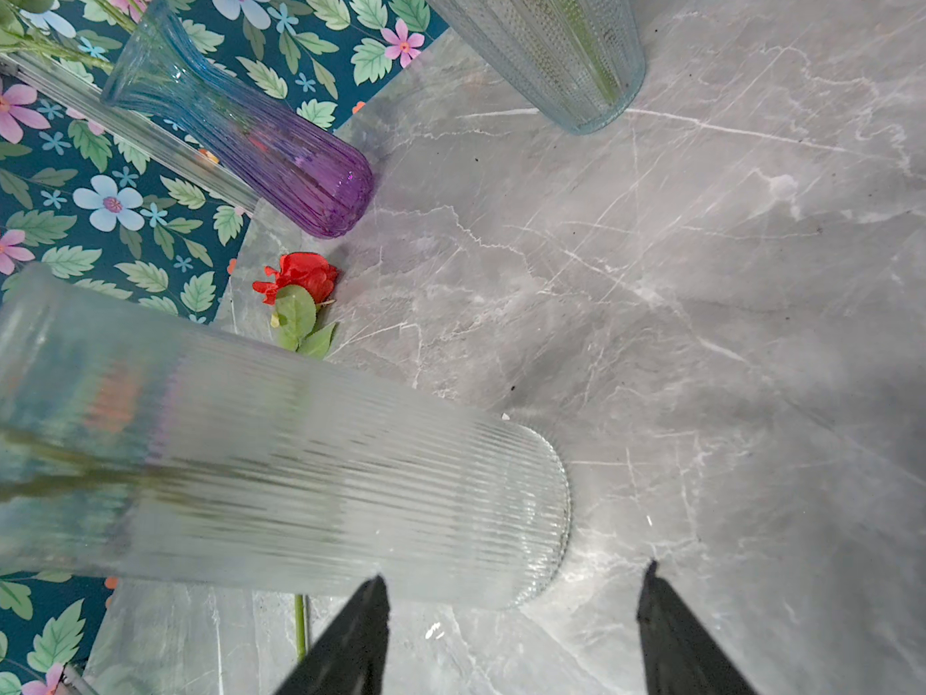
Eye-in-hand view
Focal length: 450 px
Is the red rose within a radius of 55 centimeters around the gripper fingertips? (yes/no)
yes
